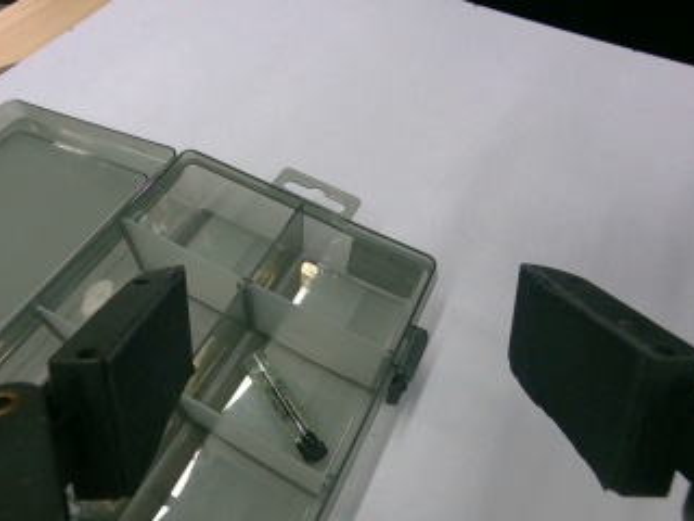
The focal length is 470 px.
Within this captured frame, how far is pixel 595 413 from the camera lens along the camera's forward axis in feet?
0.23

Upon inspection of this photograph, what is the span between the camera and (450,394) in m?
0.21

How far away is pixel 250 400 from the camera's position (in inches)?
7.77

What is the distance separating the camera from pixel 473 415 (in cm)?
20.5

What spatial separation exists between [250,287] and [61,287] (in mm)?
75

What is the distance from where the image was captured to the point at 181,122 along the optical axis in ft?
0.93

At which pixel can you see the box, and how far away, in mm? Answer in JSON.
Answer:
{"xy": [332, 326], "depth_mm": 177}

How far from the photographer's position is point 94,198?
0.790ft

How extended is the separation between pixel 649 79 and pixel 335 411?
33.1 cm

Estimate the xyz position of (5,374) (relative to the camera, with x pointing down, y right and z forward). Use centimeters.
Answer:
(4.9, -14.6, 19.0)

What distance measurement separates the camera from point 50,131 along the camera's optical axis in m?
0.26

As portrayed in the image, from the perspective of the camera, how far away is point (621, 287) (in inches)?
9.84

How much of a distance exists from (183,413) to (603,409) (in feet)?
0.53

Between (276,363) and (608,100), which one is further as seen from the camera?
(608,100)

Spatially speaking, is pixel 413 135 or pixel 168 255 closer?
pixel 168 255

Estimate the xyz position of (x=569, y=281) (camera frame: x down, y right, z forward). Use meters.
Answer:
(0.004, 0.038, 0.084)

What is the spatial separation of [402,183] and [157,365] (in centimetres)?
21.9

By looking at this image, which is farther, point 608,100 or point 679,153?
point 608,100
